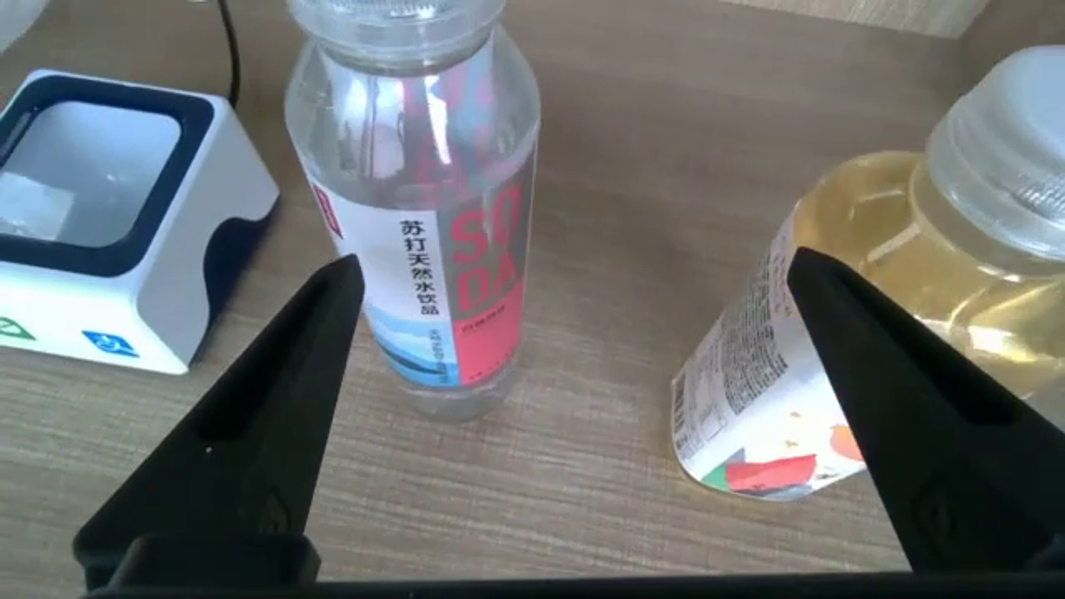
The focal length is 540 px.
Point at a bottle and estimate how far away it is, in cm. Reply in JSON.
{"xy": [411, 99], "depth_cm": 11.5}
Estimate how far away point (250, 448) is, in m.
0.08
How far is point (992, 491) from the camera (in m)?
0.07
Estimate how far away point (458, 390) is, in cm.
21.5
